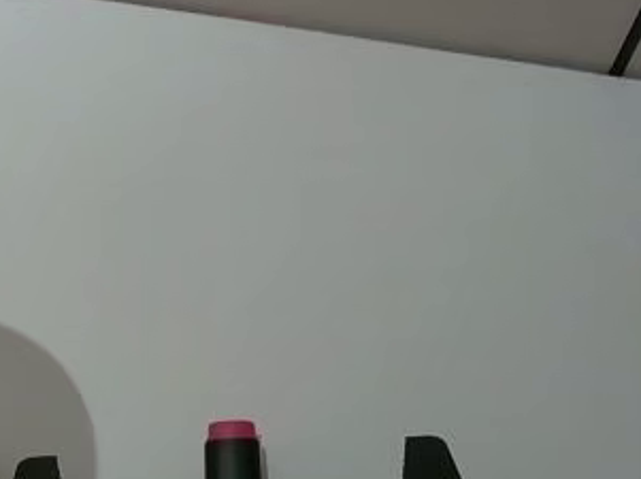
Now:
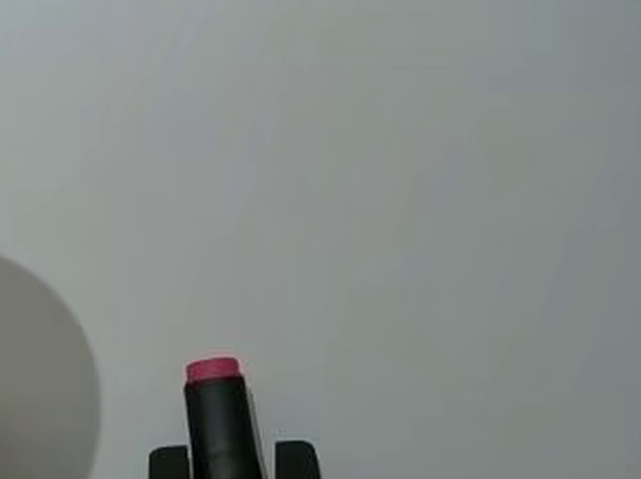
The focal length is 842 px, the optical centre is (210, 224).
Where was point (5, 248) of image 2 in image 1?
[10, 315]
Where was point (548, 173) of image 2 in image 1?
[506, 245]
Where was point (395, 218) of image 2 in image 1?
[365, 287]
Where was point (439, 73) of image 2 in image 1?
[408, 152]
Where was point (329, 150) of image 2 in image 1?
[305, 224]
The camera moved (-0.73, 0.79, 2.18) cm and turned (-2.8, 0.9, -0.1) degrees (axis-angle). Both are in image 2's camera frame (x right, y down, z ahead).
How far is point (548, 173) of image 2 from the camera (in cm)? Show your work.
Match in image 1: (506, 245)
Lens distortion: small
Corrected for the turn = (506, 245) rotated by (2.8, -0.9, 0.1) degrees = (491, 204)
Disparity in x = 491 - 548 = -57 px
Pixels from centre = 491 - 210 = 281 px
Depth = (focal length * move right - pixels from centre * move ahead) / disparity = (842 * (-0.73) - 281 * 2.18) / (-57) = (-614.66 - 612.58) / (-57) = -1227.24 / (-57) = 21.5 cm
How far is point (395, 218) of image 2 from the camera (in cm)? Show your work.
Match in image 1: (365, 287)
Lens distortion: small
Corrected for the turn = (365, 287) rotated by (2.8, -0.9, 0.1) degrees = (351, 246)
Disparity in x = 351 - 395 = -44 px
Pixels from centre = 351 - 210 = 141 px
Depth = (focal length * move right - pixels from centre * move ahead) / disparity = (842 * (-0.73) - 141 * 2.18) / (-44) = (-614.66 - 307.38) / (-44) = -922.04 / (-44) = 21.0 cm
